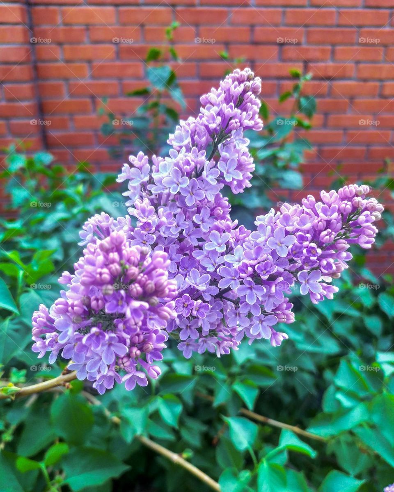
Give me the longest visible dimension of the red brick @ x=363, y=17. I need it in m. Return JSON.
Answer: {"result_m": 0.24}
What distance separates the red brick @ x=363, y=17 from the camera (m)? Return JSON.
Answer: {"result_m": 2.33}
